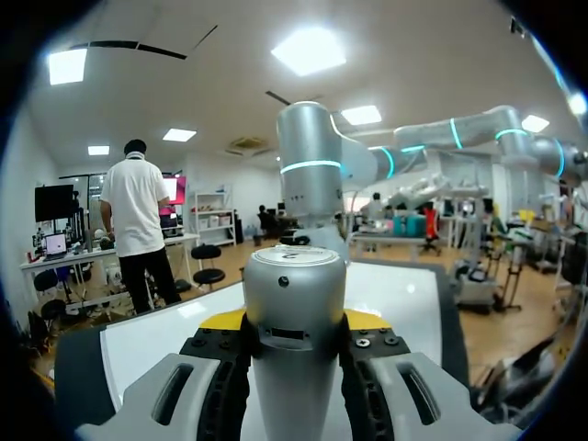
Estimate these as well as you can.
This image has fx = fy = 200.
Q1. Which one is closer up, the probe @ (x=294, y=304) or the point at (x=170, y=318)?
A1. The probe @ (x=294, y=304), it seems.

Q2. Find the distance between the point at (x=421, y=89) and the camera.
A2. Depth: 5.8ft.

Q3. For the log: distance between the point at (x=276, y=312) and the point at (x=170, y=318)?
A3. 1.5ft

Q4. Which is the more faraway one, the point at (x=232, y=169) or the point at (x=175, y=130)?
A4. The point at (x=232, y=169) is further away.

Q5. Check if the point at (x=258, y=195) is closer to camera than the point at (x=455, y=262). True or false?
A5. False.

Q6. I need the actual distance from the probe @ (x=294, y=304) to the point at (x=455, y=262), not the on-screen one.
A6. About 8.7ft.

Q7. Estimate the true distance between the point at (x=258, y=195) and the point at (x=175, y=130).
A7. Roughly 11.4ft in a straight line.

